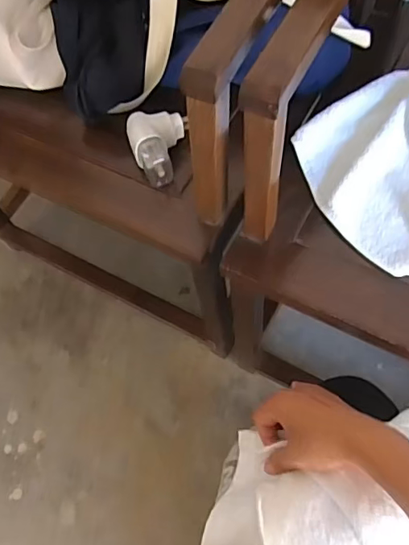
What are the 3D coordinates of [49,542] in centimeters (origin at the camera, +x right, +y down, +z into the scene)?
(-27.6, 48.0, 86.0)

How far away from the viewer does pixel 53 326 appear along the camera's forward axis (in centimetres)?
103.3

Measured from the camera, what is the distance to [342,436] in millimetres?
424

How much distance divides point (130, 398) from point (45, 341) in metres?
0.220

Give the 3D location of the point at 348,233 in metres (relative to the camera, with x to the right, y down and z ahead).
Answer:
(0.155, -0.042, 0.565)

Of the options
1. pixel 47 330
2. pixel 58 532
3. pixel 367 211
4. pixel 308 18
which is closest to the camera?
pixel 308 18

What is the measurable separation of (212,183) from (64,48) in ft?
1.001

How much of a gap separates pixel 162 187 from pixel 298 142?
6.75 inches

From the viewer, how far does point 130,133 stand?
0.627 metres

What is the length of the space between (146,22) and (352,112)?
0.267 m

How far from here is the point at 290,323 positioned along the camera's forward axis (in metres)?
0.961

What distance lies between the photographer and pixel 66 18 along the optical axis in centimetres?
64.7

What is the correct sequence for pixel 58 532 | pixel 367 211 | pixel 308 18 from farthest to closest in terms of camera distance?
1. pixel 58 532
2. pixel 367 211
3. pixel 308 18

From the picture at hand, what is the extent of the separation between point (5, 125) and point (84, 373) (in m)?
0.487

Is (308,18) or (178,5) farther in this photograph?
(178,5)

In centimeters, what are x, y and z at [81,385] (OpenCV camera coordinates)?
(-24.5, 22.5, 97.8)

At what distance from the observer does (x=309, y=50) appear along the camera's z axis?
412 mm

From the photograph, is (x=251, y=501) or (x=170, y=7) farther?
(x=170, y=7)

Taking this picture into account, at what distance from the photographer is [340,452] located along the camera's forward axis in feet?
1.370

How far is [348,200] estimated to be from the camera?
577mm

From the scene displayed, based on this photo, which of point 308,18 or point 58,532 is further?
point 58,532

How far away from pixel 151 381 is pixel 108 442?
0.454 feet

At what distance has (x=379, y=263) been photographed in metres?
0.547
